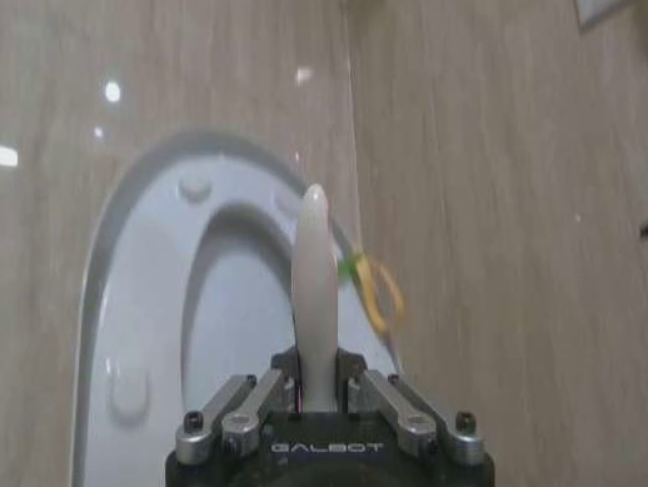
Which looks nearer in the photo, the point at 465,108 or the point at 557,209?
the point at 557,209

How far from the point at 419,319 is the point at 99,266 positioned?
639mm

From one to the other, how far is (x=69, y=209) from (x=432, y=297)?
2.170 ft

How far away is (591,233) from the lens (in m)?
0.62

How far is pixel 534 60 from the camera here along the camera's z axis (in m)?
0.72

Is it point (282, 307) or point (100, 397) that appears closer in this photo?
point (100, 397)

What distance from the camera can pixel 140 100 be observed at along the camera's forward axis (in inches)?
28.26

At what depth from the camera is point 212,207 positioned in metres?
0.47

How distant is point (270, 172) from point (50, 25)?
0.43m

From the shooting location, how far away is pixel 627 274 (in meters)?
0.58

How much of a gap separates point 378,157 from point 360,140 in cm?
7.6

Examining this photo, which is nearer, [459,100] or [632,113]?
[632,113]

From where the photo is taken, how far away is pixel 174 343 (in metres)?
0.37

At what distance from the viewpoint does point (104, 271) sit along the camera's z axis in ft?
1.19

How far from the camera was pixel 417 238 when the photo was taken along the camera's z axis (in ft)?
2.87

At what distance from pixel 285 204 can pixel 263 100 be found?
0.42m

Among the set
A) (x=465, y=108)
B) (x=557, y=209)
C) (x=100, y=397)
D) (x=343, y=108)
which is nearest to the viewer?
(x=100, y=397)

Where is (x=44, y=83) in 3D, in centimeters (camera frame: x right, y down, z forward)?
(-44.7, -19.2, 62.2)

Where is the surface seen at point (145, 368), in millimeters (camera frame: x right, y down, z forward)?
(-153, 81, 342)

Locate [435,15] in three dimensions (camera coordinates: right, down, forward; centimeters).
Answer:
(24.2, -37.1, 89.3)

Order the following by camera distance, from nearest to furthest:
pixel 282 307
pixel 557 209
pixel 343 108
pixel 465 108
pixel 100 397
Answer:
pixel 100 397
pixel 282 307
pixel 557 209
pixel 465 108
pixel 343 108

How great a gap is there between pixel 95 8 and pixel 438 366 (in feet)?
2.64

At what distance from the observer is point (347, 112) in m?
1.06
